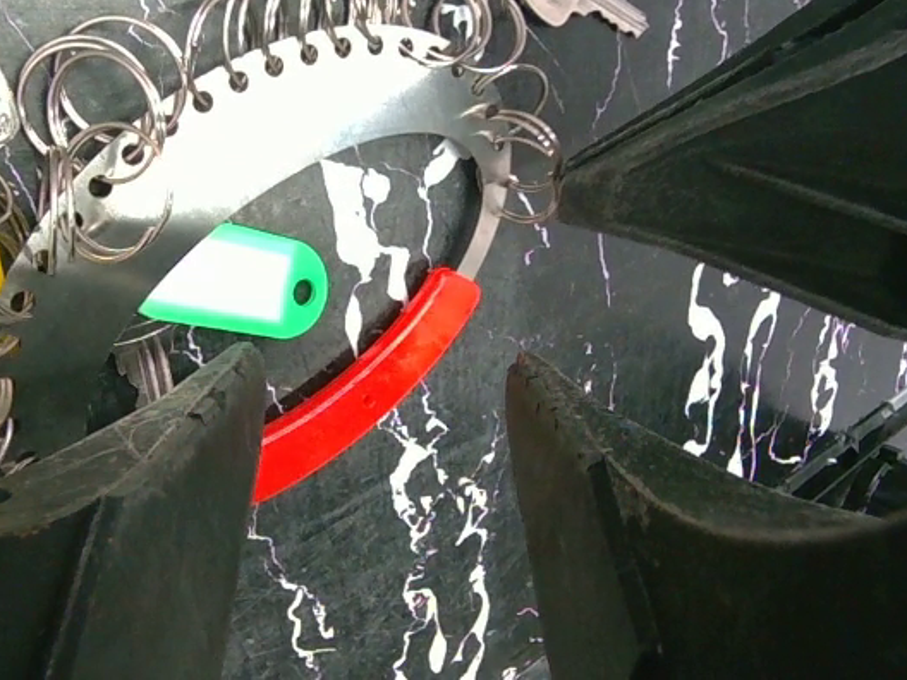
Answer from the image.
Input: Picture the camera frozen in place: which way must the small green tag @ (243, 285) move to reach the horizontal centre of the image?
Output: right
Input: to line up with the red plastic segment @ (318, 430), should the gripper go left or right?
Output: left
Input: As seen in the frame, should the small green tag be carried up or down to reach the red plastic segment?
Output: down
